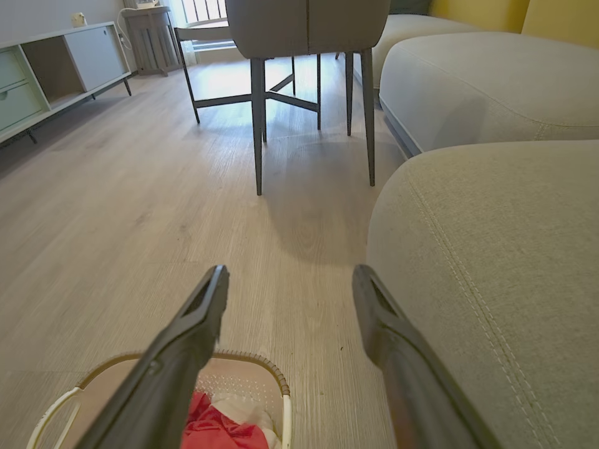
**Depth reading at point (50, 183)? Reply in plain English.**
Point (50, 183) sits about 1262 mm away.

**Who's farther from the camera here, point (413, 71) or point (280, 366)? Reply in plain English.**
Point (413, 71) is the more distant one.

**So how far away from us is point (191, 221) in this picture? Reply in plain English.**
Close to 958 mm.

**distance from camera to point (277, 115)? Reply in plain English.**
Roughly 1682 mm.

